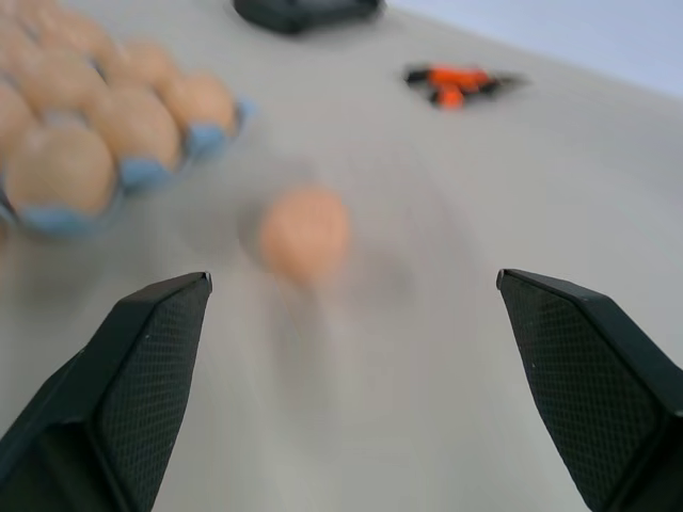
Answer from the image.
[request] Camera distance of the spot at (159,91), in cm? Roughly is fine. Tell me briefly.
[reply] The spot at (159,91) sits 23 centimetres from the camera.
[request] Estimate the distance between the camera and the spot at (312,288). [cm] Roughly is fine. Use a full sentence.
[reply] From where the picture was taken, the spot at (312,288) is about 19 centimetres away.
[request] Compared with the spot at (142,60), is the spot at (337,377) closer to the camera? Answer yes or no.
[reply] Yes.
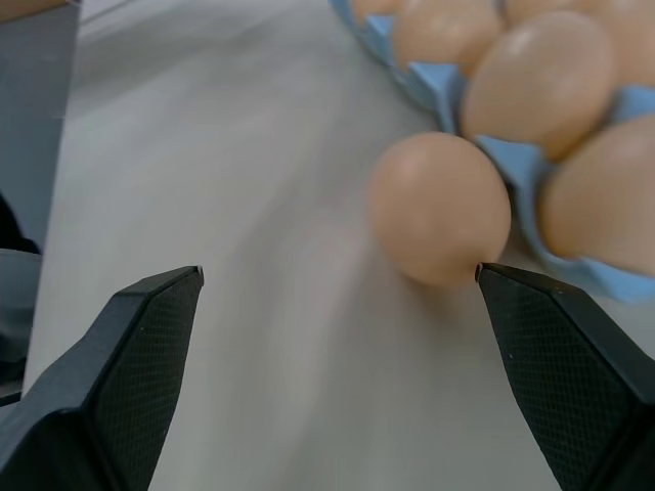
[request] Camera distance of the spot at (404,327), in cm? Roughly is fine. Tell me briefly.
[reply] The spot at (404,327) sits 12 centimetres from the camera.
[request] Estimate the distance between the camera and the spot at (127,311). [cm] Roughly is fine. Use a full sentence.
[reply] From where the picture was taken, the spot at (127,311) is about 7 centimetres away.
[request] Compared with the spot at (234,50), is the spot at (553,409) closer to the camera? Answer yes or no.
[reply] Yes.
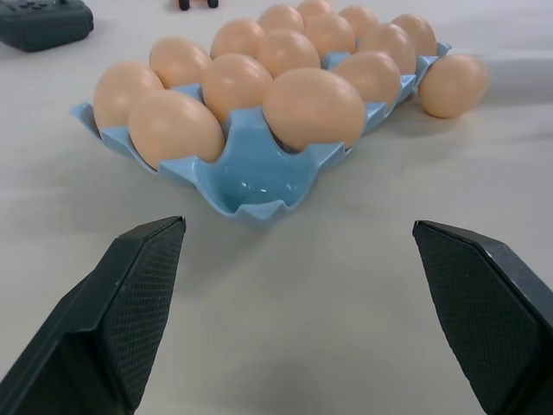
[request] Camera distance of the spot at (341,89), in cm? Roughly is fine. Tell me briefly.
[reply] The spot at (341,89) sits 14 centimetres from the camera.
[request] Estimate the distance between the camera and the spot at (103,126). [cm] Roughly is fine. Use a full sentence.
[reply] From where the picture was taken, the spot at (103,126) is about 16 centimetres away.
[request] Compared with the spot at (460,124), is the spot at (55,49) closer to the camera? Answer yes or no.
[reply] No.
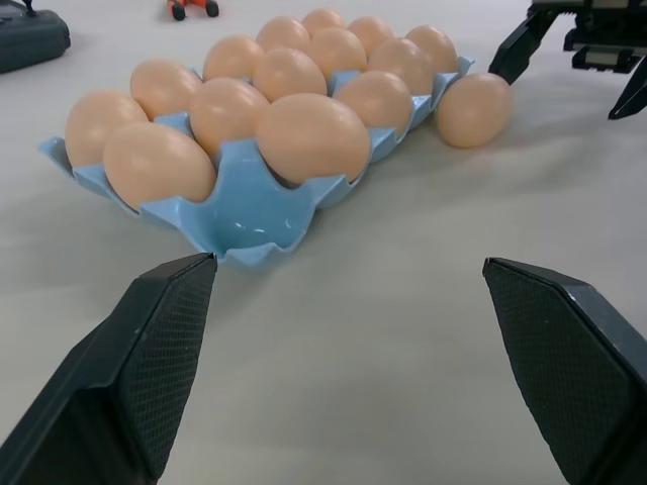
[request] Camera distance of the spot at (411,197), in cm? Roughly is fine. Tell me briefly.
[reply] The spot at (411,197) sits 19 centimetres from the camera.
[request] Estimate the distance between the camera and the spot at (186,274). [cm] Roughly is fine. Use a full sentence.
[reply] From where the picture was taken, the spot at (186,274) is about 8 centimetres away.
